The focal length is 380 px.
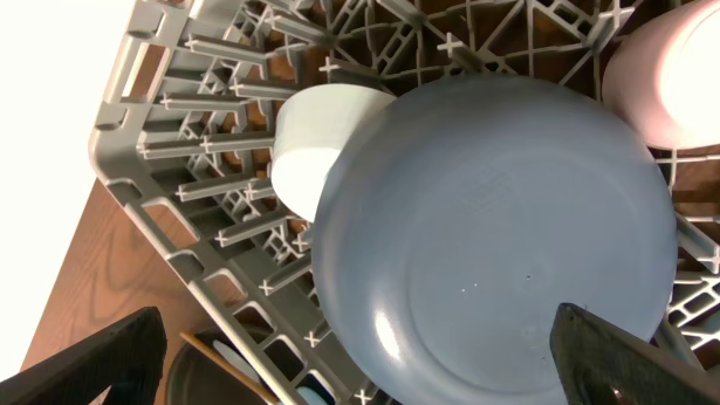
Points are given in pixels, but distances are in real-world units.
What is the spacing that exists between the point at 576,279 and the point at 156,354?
0.166 metres

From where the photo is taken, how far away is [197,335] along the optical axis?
475 millimetres

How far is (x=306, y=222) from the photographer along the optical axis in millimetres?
371

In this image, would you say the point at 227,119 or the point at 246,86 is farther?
the point at 227,119

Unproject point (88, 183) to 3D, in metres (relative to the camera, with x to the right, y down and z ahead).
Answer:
(-0.373, -0.027, 0.515)

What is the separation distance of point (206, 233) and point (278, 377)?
0.506ft

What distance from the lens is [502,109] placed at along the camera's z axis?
168 mm

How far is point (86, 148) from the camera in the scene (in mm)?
468

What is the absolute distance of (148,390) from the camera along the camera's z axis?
8.5 centimetres

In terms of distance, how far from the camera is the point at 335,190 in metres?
0.195

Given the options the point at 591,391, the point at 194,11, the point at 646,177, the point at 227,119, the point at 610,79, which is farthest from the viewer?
the point at 227,119

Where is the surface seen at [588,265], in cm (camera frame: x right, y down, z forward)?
(10.2, 2.8, 17.0)

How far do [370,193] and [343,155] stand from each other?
1.37 inches

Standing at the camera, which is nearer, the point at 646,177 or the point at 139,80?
the point at 646,177

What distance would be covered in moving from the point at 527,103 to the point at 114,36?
1.373 ft

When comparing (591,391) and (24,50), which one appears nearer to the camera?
(591,391)

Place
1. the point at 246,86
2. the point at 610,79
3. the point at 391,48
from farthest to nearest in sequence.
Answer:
the point at 391,48, the point at 246,86, the point at 610,79

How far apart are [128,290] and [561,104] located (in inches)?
22.85

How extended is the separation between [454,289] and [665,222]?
0.102 metres

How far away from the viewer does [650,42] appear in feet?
0.540

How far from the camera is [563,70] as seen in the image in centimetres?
24.8

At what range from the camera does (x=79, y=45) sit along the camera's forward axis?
1.218 ft

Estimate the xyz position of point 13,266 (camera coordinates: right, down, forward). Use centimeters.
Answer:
(-48.9, 9.0, 53.0)
